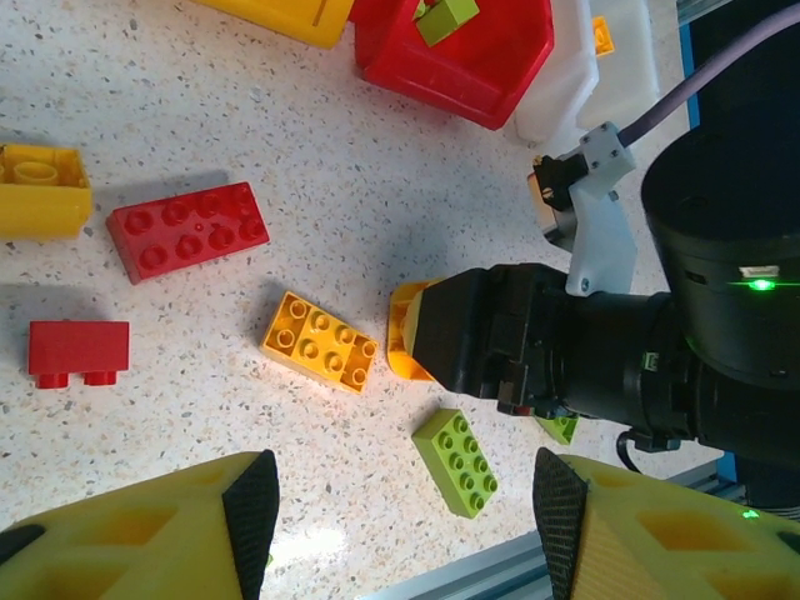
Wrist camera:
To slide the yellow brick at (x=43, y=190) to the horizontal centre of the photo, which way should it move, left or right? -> Right.
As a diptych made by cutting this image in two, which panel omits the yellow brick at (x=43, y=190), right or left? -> Right.
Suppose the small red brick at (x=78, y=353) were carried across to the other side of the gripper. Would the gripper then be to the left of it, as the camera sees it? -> Yes.
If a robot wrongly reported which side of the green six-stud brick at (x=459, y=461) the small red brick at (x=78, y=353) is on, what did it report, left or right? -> Right.
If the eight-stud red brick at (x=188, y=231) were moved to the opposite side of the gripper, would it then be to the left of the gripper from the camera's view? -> No.
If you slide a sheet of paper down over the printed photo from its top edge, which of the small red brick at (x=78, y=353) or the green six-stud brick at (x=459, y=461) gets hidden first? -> The small red brick.
